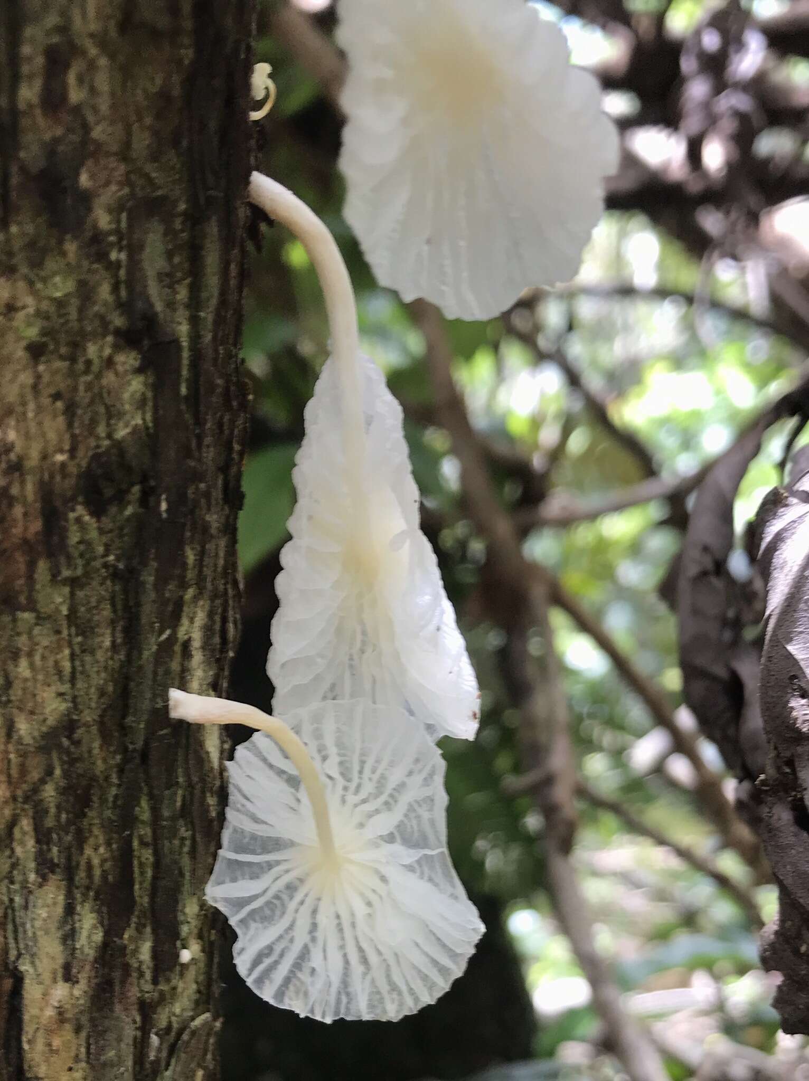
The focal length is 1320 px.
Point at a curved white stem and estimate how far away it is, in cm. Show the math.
Position in the image: (332, 296)
Opposite edges: (270, 177), (360, 482)
Size in the image = sqrt((360 - 270)^2 + (482 - 177)^2) = 318 px
Actual size: about 3.5 cm
Depth = focal length * actual size / size in the image = 1320 * 3.5 / 318 = 14.5 cm
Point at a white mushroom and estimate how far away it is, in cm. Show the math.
Position in the image: (358, 537)
Opposite edges: (293, 196), (432, 736)
Size in the image = sqrt((432 - 293)^2 + (736 - 196)^2) = 558 px
Actual size: about 6.3 cm
Depth = focal length * actual size / size in the image = 1320 * 6.3 / 558 = 14.9 cm
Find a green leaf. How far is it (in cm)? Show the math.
Position in the image: (265, 503)
Opposite edges: (246, 573), (278, 445)
Size in the image = sqrt((278 - 246)^2 + (573 - 445)^2) = 132 px
Actual size: about 2.7 cm
Depth = focal length * actual size / size in the image = 1320 * 2.7 / 132 = 27.0 cm
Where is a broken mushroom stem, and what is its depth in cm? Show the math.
Position in the image: (281, 737)
Opposite edges: (171, 690), (335, 847)
Size in the image = sqrt((335 - 171)^2 + (847 - 690)^2) = 227 px
Actual size: about 2.4 cm
Depth = focal length * actual size / size in the image = 1320 * 2.4 / 227 = 14.0 cm
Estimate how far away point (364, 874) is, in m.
0.145
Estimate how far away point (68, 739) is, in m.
0.138
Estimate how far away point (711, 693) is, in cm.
17.0
